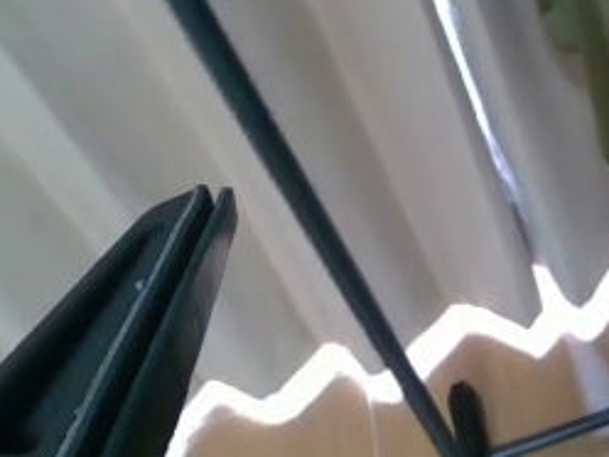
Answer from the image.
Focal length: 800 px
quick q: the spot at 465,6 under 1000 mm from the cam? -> yes
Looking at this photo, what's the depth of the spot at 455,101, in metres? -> About 0.81 m.
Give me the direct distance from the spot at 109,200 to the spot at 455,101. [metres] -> Around 0.38 m.
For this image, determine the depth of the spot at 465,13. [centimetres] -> That's 75 cm.
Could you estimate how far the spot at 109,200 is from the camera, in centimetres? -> Estimated at 89 cm.
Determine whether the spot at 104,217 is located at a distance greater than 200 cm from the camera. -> no
